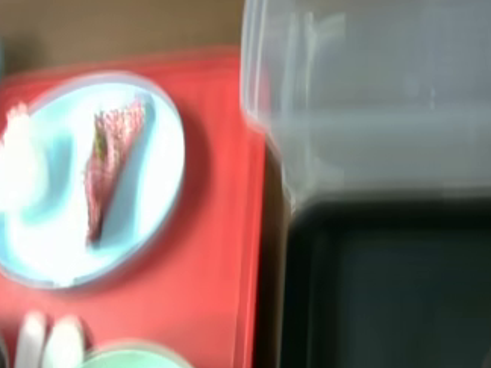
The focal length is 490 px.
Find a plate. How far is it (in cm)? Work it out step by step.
Pixel: (32, 238)
Endpoints: (6, 273), (161, 91)
Span in the image = √((161 - 6)² + (273 - 91)²) = 239 px
Real span ≈ 18.5 cm
Distance from the camera = focal length · real span / span in the image = 490 · 18.5 / 239 = 37.9 cm
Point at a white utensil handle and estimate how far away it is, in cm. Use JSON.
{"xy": [32, 326], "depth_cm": 35.7}
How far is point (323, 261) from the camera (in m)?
0.324
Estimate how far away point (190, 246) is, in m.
0.357
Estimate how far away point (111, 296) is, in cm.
35.6
